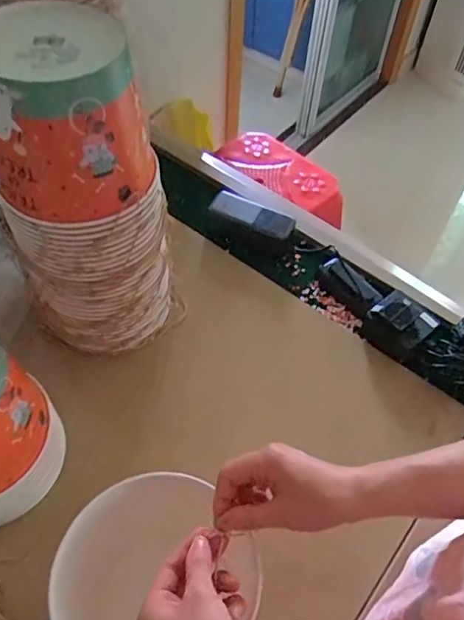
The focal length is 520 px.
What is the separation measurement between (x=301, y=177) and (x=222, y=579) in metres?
0.95

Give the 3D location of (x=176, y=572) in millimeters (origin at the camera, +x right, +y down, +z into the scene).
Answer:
(-41, 194, 379)

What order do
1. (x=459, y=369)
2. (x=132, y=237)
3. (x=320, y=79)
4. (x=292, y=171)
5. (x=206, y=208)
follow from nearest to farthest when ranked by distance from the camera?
1. (x=132, y=237)
2. (x=459, y=369)
3. (x=206, y=208)
4. (x=292, y=171)
5. (x=320, y=79)

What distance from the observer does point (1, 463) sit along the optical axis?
48.1 centimetres

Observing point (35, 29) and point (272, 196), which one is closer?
point (35, 29)

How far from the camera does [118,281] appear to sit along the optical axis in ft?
1.92

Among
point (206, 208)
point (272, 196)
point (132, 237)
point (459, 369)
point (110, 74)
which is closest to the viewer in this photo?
point (110, 74)

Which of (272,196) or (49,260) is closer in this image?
(49,260)

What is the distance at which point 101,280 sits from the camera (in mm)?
578

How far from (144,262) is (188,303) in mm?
152

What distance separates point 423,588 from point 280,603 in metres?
0.32

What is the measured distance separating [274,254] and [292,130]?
1.66 meters

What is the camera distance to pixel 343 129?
8.059 feet

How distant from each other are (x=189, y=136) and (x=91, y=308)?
0.80 metres

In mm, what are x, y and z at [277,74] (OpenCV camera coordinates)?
(215, -1104, 2522)

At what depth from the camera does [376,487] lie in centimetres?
38.6

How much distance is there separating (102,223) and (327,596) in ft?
1.83

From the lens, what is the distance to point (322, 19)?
7.077 feet

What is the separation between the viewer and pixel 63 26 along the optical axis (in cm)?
48.1

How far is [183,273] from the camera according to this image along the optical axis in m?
0.74

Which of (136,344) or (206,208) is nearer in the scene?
(136,344)

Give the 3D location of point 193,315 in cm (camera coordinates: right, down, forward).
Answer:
(-5.4, 0.8, 73.8)

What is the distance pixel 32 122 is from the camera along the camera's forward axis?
44.0cm
